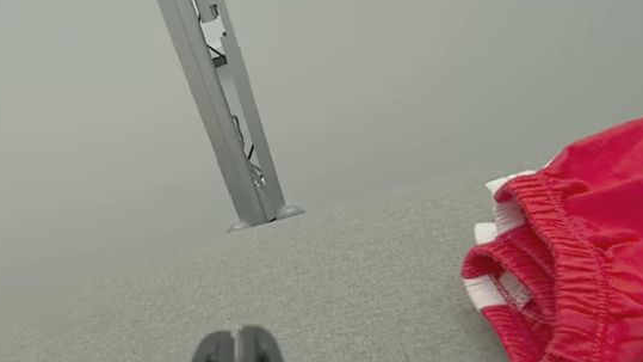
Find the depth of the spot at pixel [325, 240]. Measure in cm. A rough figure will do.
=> 42
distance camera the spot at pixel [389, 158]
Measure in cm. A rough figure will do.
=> 76
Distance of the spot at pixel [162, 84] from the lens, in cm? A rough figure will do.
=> 70
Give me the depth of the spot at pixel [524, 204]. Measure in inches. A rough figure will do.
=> 10
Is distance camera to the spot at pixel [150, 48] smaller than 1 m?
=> yes
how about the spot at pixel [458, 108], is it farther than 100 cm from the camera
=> no
